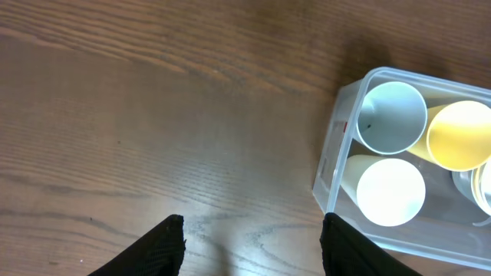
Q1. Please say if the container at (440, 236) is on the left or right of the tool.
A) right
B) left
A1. A)

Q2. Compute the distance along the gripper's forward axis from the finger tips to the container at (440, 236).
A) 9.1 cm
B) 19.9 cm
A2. B)

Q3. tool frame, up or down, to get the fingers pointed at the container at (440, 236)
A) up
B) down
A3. B)

